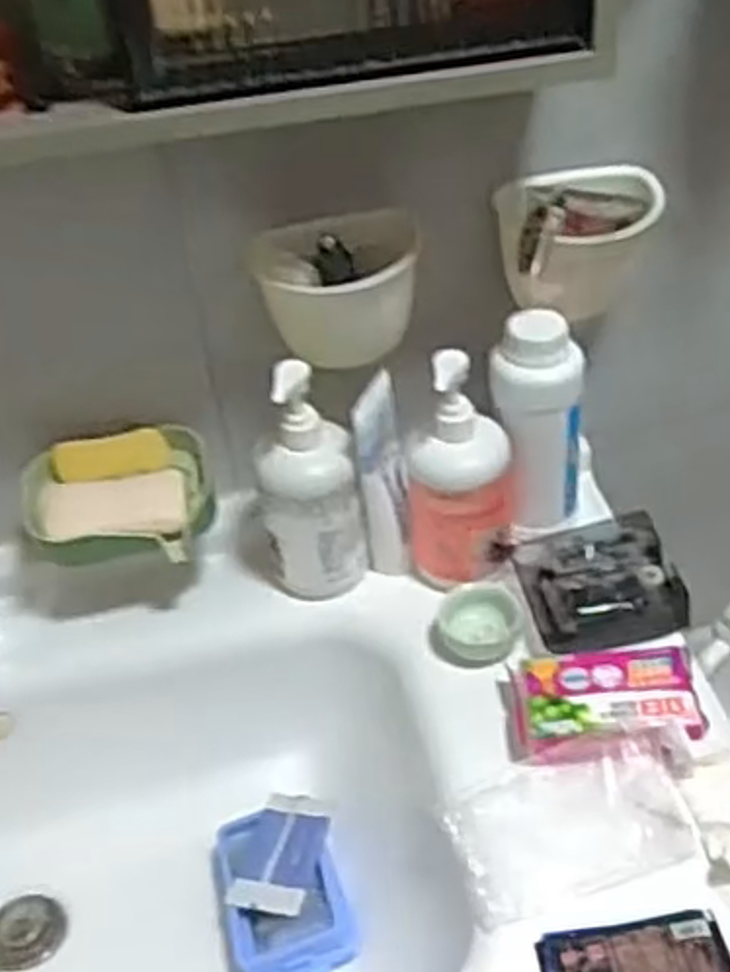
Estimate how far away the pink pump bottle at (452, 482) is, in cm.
80.9
